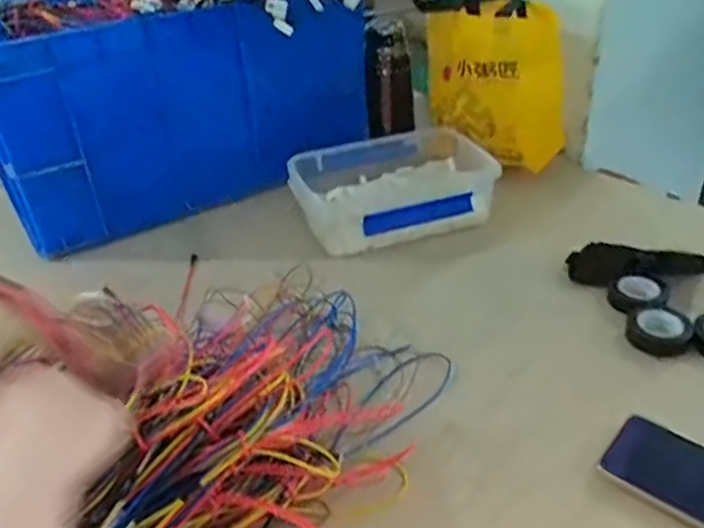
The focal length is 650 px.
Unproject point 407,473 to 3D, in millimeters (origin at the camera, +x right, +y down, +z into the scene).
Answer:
(46, 172, 537)

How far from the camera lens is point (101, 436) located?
375 mm

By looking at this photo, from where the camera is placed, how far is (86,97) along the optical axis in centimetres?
80.2

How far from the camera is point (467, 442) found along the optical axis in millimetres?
560

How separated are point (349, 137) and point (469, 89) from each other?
0.194 meters

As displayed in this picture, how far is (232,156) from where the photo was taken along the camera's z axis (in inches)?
37.87

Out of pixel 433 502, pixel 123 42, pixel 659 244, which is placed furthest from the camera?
pixel 659 244

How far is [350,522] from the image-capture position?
1.626ft

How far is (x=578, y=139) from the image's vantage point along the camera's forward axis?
1.027 metres

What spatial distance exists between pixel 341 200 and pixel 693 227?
1.727 feet

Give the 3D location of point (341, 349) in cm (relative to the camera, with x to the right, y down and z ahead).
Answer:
(-1.1, 9.0, 69.3)

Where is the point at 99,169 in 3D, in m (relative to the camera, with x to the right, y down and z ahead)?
(-0.325, -0.121, 0.850)

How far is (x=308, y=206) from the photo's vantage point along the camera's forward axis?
0.847 meters

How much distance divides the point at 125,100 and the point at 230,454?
21.19 inches

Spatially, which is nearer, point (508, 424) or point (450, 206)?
point (508, 424)

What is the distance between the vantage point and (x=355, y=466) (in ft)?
1.780

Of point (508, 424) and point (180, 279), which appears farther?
point (180, 279)

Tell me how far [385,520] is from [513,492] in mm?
109

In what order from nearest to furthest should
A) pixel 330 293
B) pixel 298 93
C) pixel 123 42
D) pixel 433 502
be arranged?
pixel 433 502 < pixel 330 293 < pixel 123 42 < pixel 298 93

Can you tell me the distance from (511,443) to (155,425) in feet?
0.960

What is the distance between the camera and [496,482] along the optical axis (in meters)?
0.535

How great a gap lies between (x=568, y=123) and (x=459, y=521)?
691mm

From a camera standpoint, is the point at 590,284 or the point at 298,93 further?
the point at 298,93
